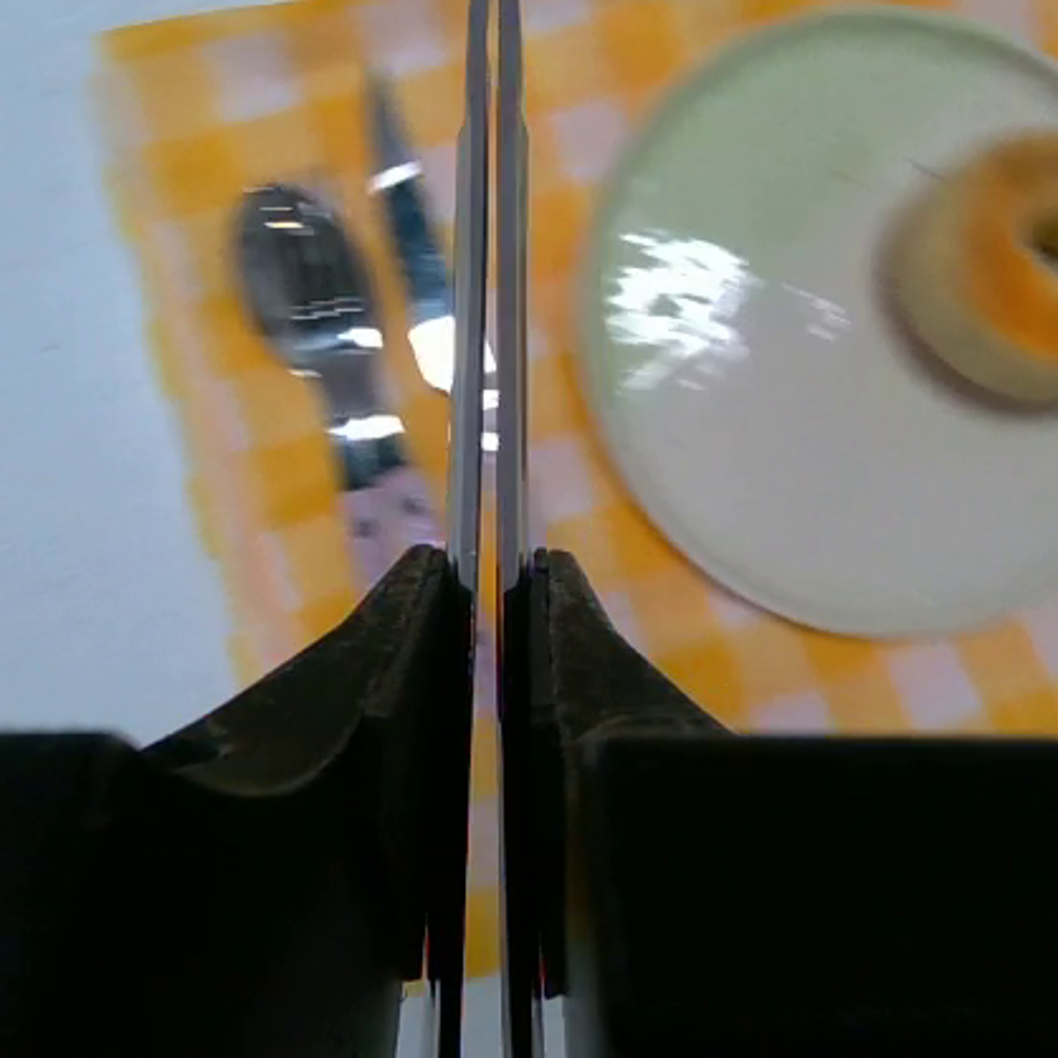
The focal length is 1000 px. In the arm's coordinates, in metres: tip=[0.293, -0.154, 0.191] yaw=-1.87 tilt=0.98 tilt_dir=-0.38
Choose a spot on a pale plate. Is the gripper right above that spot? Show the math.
Pale plate: at (846, 489)
Where the gripper would land: (456, 558)
Gap right in the image ≈ 0.128 m
Gap up in the image ≈ 0.023 m
Image right, in the arm's axes = (cos(yaw), sin(yaw)) = (cos(-1.87), sin(-1.87)) = (-0.295, -0.956)
Image up, in the arm's axes = (-sin(yaw), cos(yaw)) = (0.956, -0.295)
Move = gap right · image right + gap up · image up = 0.128 · (-0.295, -0.956) + 0.023 · (0.956, -0.295) = (-0.016, -0.129) m
New position = tip + move = (0.293, -0.154) + (-0.016, -0.129) = (0.277, -0.283) m
Distance to move = √((-0.016)² + (-0.129)²) = 0.130 m
Lined up (within 0.02 m)? 0.130 ≥ 0.02, so no
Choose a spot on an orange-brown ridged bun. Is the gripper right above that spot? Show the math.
Orange-brown ridged bun: at (1049, 272)
Where the gripper would land: (456, 558)
Gap right in the image ≈ 0.175 m
Gap up in the image ≈ 0.085 m
Image right, in the arm's axes = (cos(yaw), sin(yaw)) = (cos(-1.87), sin(-1.87)) = (-0.295, -0.956)
Image up, in the arm's axes = (-sin(yaw), cos(yaw)) = (0.956, -0.295)
Move = gap right · image right + gap up · image up = 0.175 · (-0.295, -0.956) + 0.085 · (0.956, -0.295) = (0.030, -0.192) m
New position = tip + move = (0.293, -0.154) + (0.030, -0.192) = (0.323, -0.346) m
Distance to move = √(0.030² + (-0.192)²) = 0.194 m
Lined up (within 0.02 m)? 0.194 ≥ 0.02, so no
